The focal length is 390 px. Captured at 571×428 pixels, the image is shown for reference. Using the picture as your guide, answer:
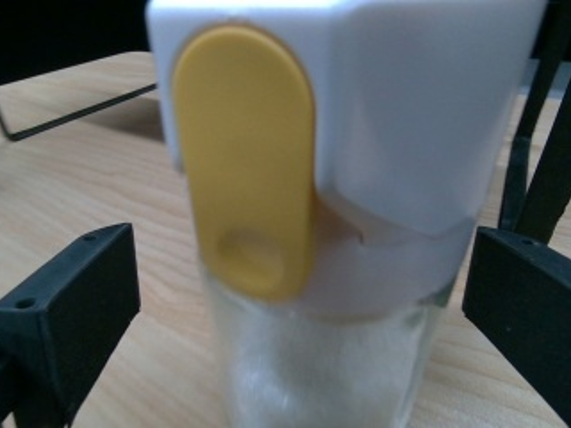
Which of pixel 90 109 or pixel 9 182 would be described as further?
pixel 90 109

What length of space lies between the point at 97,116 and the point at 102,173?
0.14 m

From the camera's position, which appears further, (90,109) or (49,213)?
(90,109)

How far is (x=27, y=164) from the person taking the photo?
0.31m

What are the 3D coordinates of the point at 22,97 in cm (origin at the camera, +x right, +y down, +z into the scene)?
(-32.3, -14.4, 45.7)

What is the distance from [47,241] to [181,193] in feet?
0.29

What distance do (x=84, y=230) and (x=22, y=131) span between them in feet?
0.68

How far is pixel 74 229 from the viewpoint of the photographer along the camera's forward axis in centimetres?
23.5

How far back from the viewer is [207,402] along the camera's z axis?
143mm

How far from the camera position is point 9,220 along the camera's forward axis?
0.24 m

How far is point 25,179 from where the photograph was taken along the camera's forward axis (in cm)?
28.8

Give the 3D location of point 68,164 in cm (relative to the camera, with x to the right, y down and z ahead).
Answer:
(-17.6, -4.0, 30.5)

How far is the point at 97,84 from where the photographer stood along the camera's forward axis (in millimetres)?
494

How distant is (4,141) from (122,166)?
143 millimetres

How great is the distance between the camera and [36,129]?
1.210 feet

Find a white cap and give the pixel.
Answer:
(388,98)

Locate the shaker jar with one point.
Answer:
(336,222)

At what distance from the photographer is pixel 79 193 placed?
0.27 meters
